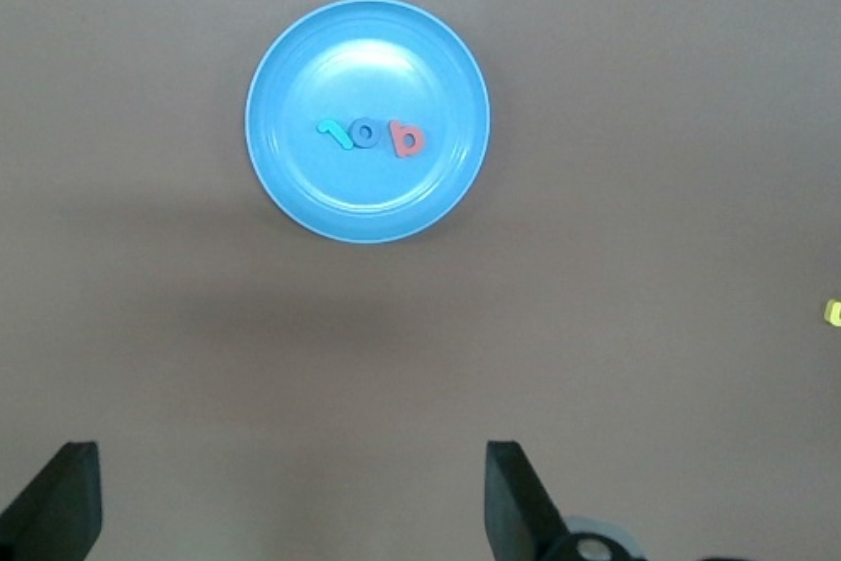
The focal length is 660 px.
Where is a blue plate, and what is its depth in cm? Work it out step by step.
Position in the image: (367, 115)
Edge pixels: (247, 120), (488, 120)
Span in pixels = 488 − 247 = 241 px
Actual span ≈ 19.6 cm
Depth = focal length × actual span ÷ span in pixels = 660 × 19.6 ÷ 241 = 53.7 cm
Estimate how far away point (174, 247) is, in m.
0.57
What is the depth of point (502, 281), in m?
0.58
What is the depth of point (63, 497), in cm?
12.9
